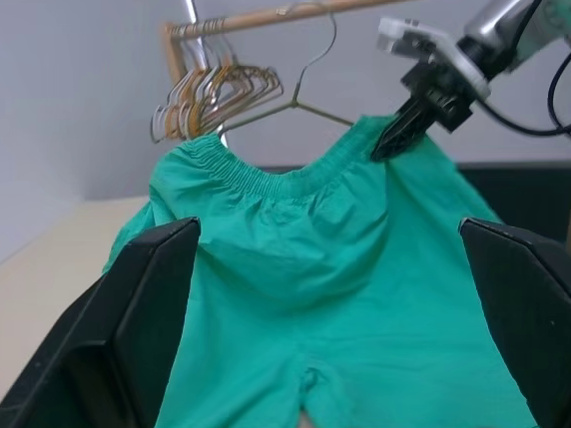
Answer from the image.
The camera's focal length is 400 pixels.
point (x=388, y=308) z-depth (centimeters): 36.6
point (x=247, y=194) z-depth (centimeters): 34.8
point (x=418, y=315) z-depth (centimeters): 35.5
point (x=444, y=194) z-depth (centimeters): 35.9
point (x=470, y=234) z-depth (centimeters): 10.3
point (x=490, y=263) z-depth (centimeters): 9.2
